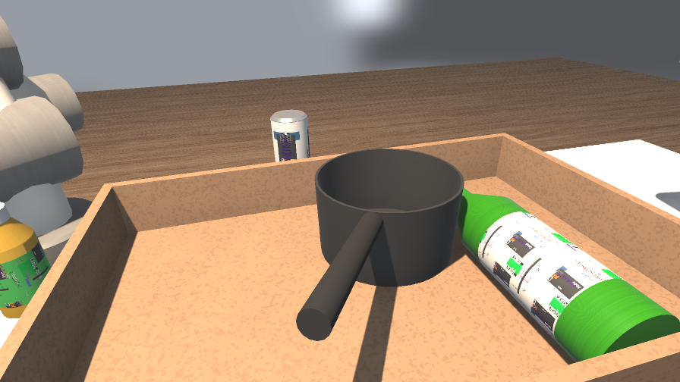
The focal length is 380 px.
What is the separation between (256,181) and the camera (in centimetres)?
53.4

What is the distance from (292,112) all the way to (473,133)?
242.1 centimetres

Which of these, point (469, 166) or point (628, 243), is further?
point (469, 166)

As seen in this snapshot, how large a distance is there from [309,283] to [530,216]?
0.801 feet

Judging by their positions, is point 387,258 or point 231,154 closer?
point 387,258

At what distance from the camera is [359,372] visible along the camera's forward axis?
320mm

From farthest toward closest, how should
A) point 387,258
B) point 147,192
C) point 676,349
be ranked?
point 147,192 > point 387,258 > point 676,349

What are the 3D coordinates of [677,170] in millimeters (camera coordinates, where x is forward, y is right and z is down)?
(653, 581, -35)

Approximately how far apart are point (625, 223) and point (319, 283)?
386mm

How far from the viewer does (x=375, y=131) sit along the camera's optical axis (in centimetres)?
280.7

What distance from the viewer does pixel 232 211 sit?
0.545 meters

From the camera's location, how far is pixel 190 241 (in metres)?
0.497

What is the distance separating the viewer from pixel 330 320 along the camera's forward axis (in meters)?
0.216

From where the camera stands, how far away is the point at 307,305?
0.221 meters

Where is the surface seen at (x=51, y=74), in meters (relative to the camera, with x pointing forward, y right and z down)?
(0.684, -0.519, -0.210)

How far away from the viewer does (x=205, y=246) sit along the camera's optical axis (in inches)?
19.14

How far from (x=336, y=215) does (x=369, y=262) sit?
61 mm
